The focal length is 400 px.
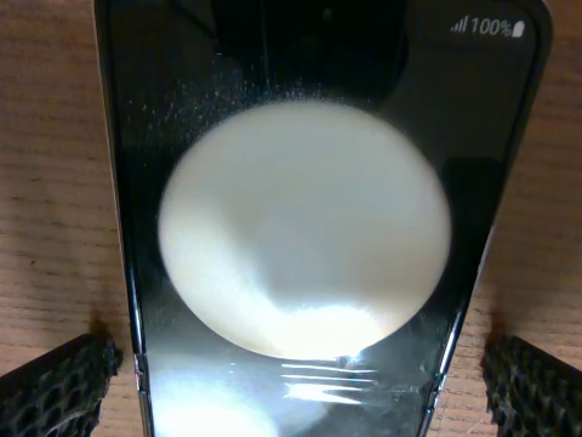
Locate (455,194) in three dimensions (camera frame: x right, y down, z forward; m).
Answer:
(0.030, -0.004, 0.072)

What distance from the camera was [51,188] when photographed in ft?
0.26

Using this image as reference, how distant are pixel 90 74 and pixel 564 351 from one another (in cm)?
12.1

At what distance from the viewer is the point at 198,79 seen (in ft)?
0.21

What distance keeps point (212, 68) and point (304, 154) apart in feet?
0.07

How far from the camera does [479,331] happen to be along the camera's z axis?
0.303ft

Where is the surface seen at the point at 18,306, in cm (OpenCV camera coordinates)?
(-6.3, 2.0, 9.2)

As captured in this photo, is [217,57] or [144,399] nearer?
[217,57]

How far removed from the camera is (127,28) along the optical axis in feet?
0.20

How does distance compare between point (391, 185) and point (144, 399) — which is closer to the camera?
point (391, 185)

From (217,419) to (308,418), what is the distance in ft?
0.07

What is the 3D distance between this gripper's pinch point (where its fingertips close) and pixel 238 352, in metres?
0.02

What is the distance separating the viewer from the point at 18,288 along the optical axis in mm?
89

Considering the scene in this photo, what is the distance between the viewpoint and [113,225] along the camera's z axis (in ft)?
0.27

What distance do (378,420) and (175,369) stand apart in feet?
0.17

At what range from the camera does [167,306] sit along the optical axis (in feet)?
0.27

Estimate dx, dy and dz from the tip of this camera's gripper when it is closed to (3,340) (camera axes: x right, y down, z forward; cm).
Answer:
(-7.1, -0.4, 0.0)

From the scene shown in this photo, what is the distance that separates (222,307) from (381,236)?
34mm

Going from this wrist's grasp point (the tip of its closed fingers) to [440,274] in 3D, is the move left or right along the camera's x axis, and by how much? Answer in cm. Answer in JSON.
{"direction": "right", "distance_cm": 2.9}

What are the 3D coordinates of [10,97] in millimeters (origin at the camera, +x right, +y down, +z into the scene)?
(-52, -22, 73)

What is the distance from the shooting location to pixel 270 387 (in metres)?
0.09

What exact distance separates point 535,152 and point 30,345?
0.396 ft

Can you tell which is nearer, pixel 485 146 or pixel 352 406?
pixel 485 146

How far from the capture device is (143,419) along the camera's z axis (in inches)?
3.85
